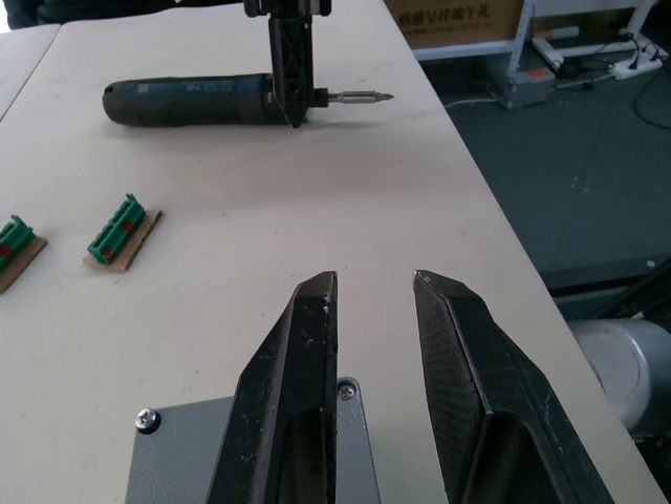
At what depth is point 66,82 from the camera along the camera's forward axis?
0.422m

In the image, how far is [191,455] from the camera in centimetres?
13.4

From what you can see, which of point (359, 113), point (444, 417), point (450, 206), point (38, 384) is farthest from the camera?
point (359, 113)

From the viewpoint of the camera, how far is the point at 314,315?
0.241 ft

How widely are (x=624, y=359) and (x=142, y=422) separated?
33.2 cm

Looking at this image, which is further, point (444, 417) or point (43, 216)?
point (43, 216)

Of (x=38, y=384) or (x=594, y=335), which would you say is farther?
(x=594, y=335)

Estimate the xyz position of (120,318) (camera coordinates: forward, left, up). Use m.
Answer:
(0.238, 0.124, -0.038)

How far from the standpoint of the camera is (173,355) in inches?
8.72

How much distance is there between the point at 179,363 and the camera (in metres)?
0.218

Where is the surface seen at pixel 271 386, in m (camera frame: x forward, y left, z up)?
(0.063, 0.010, -0.020)

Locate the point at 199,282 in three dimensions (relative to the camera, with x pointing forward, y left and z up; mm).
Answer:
(252, 83, -19)

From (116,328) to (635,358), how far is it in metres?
0.358

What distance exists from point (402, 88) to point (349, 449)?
1.057ft

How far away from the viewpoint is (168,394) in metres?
0.208

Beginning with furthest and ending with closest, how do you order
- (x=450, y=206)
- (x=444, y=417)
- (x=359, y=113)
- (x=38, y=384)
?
(x=359, y=113) → (x=450, y=206) → (x=38, y=384) → (x=444, y=417)

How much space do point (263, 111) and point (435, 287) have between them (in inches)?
10.93

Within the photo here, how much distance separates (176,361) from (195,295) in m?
0.042

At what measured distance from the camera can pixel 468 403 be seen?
0.204 ft

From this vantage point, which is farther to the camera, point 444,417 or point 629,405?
point 629,405

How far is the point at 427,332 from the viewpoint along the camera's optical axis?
86 millimetres

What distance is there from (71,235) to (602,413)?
0.327m

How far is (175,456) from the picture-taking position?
0.134 metres
